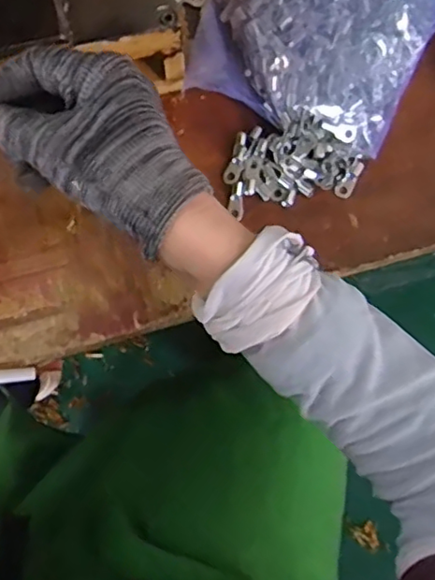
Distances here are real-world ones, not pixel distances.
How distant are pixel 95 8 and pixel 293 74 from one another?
0.480ft

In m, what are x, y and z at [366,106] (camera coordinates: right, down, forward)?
(0.107, -0.133, 0.437)

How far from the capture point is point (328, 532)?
55.4cm

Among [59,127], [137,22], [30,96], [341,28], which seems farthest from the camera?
[341,28]

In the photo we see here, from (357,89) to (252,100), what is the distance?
76 millimetres

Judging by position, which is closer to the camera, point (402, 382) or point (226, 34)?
point (402, 382)

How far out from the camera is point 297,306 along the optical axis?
283 millimetres

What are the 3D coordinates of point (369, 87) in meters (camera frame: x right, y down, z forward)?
(0.110, -0.146, 0.436)

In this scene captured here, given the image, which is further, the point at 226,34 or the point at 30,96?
the point at 226,34

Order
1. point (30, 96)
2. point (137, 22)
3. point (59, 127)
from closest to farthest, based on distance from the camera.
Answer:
point (59, 127)
point (30, 96)
point (137, 22)

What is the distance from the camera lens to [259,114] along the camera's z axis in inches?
17.69

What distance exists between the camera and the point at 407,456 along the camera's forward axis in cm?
29.1

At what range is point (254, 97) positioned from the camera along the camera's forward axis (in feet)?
1.48

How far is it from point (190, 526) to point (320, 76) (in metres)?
0.39

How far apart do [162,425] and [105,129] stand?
0.45 m

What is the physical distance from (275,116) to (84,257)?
175mm

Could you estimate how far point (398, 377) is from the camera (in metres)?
0.29

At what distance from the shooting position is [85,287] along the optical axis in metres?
0.44

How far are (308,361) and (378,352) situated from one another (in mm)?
33

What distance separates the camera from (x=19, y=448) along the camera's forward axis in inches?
24.83

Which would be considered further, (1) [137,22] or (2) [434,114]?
(2) [434,114]

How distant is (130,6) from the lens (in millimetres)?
385

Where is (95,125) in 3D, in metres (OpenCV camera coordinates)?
(-0.056, -0.076, 0.275)
